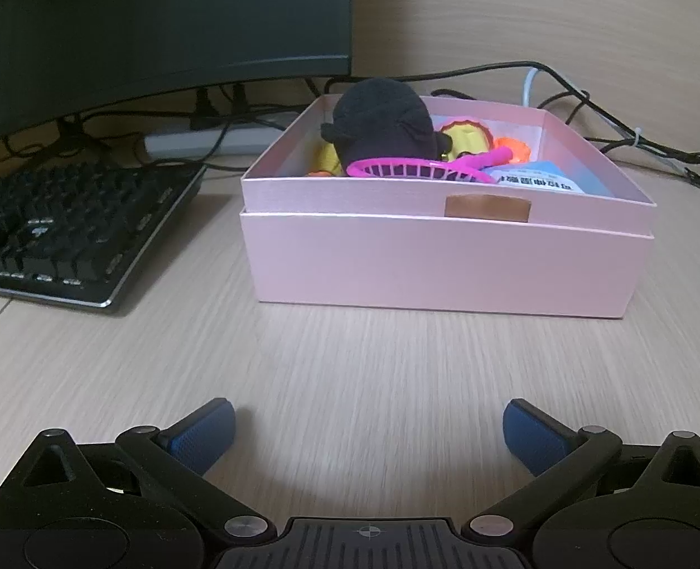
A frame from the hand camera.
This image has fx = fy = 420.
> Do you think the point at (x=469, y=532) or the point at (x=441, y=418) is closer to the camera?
point at (x=469, y=532)
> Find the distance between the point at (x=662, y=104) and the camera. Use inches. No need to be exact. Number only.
14
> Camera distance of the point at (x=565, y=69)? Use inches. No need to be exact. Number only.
15
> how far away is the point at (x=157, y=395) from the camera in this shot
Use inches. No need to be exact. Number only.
7
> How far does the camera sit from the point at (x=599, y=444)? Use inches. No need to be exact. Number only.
3
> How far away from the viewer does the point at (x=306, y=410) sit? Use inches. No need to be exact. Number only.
6
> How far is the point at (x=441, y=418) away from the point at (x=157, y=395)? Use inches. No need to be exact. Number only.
5
